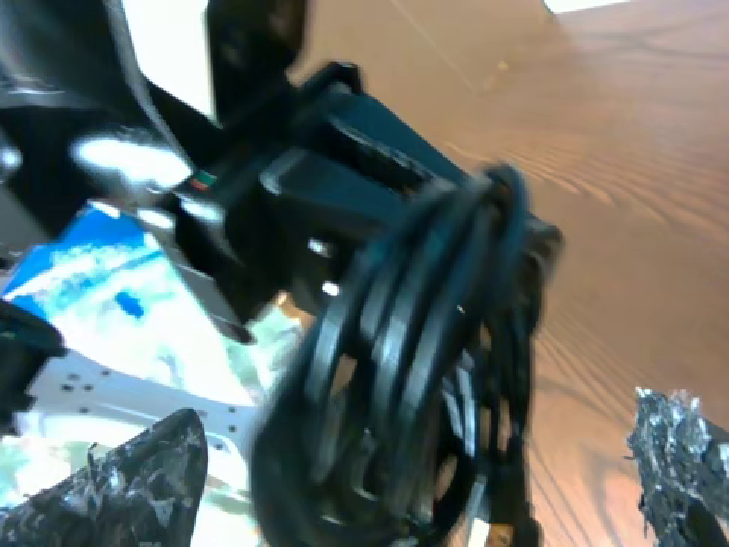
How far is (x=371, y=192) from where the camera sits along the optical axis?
0.146 meters

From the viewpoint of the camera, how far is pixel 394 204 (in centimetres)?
14.4

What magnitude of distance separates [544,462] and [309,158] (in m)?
0.383

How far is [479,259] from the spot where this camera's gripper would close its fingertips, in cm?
4.2

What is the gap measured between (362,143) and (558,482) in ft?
1.212

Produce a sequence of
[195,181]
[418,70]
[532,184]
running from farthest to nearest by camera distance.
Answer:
[418,70] > [532,184] > [195,181]

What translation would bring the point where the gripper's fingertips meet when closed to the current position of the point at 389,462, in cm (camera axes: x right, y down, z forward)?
(-0.3, 0.6, 1.1)

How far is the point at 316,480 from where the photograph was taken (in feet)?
0.347

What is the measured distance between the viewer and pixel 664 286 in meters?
0.427

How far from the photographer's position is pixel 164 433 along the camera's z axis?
8.3cm

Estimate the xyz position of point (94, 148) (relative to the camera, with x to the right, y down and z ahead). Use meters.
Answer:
(-0.106, -0.050, 0.204)

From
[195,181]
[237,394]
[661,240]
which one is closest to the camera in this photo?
[195,181]

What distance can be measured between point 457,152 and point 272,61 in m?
0.806

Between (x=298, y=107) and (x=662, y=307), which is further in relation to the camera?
(x=662, y=307)

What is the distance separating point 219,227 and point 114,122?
0.089 metres

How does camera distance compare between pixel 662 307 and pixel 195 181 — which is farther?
pixel 662 307

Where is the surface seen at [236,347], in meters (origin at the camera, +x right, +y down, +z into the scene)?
(-0.272, 0.157, 1.084)

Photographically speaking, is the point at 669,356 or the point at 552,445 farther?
the point at 552,445

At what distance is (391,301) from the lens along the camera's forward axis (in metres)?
0.101

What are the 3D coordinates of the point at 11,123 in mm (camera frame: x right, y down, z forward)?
(-133, -57, 197)

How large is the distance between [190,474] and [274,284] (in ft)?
0.291

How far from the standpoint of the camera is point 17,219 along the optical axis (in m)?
0.212

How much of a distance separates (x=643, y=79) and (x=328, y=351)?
2.277ft

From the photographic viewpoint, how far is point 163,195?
0.148 metres

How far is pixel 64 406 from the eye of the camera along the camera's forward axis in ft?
1.334

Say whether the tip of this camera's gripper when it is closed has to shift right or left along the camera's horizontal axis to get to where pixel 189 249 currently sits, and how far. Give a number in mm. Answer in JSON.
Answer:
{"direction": "left", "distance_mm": 59}

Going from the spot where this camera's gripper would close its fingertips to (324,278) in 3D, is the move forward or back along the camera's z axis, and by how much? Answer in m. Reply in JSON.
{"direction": "forward", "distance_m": 0.074}
